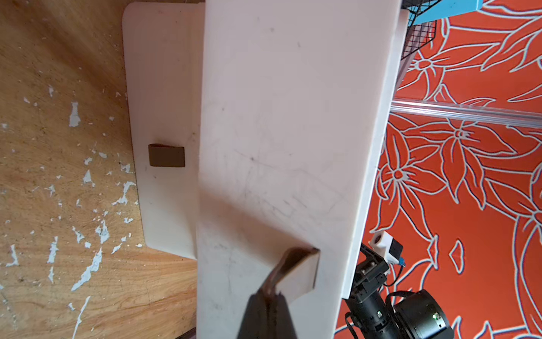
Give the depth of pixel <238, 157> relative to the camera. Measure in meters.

0.110 meters.

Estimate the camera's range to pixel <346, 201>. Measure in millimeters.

103 millimeters.

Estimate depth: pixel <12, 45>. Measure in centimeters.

15.6 centimeters.

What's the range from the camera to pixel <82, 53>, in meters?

0.202 meters.

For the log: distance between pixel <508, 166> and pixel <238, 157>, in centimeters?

101.8 centimeters.

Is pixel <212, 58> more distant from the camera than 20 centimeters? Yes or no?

No.

